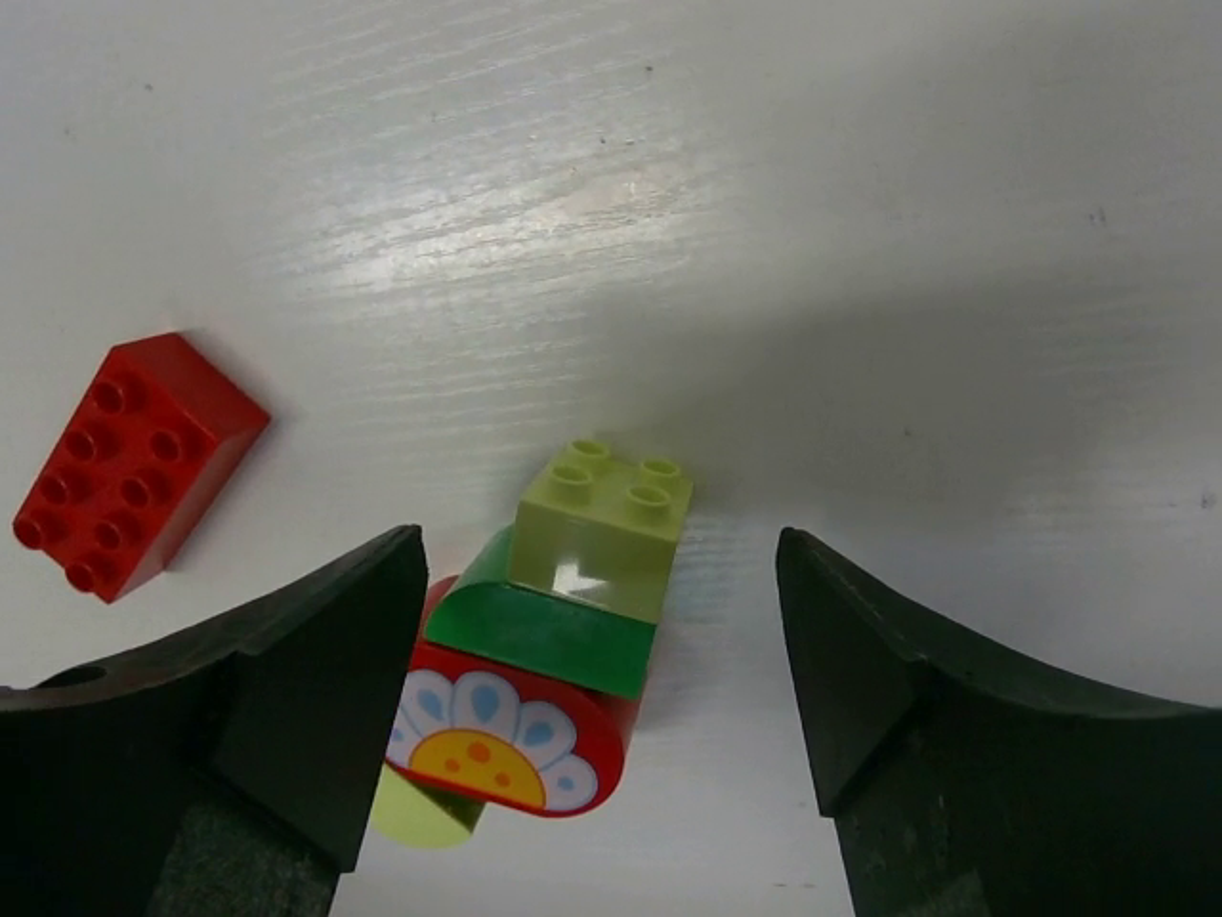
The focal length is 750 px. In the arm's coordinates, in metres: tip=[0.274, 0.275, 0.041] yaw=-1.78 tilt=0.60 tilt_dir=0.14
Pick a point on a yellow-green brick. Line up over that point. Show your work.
Yellow-green brick: pixel (600, 516)
Going straight down, the gripper lands at: (598, 549)
Error right in the picture ≈ 0.002 m
Error up in the picture ≈ 0.009 m
Picture right, in the arm's axes = (cos(yaw), sin(yaw)) = (cos(-1.78), sin(-1.78)) = (-0.208, -0.978)
Picture up, in the arm's axes = (-sin(yaw), cos(yaw)) = (0.978, -0.208)
Move = error right · picture right + error up · picture up = 0.002 · (-0.208, -0.978) + 0.009 · (0.978, -0.208) = (0.008, -0.004) m
Target = tip + move = (0.274, 0.275) + (0.008, -0.004) = (0.282, 0.271) m
Length of the move = √(0.008² + (-0.004)²) = 0.009 m
Lined up before moving (within 0.02 m)? 0.009 < 0.02, so yes
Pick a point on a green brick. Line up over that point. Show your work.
Green brick: pixel (545, 635)
Going straight down, the gripper lands at: (598, 549)
Error right in the picture ≈ -0.010 m
Error up in the picture ≈ -0.017 m
Picture right, in the arm's axes = (cos(yaw), sin(yaw)) = (cos(-1.78), sin(-1.78)) = (-0.208, -0.978)
Picture up, in the arm's axes = (-sin(yaw), cos(yaw)) = (0.978, -0.208)
Move = error right · picture right + error up · picture up = -0.010 · (-0.208, -0.978) + (-0.017) · (0.978, -0.208) = (-0.015, 0.013) m
Target = tip + move = (0.274, 0.275) + (-0.015, 0.013) = (0.259, 0.288) m
Length of the move = √((-0.015)² + 0.013²) = 0.01985 m
Lined up before moving (within 0.02 m)? 0.01985 < 0.02, so yes
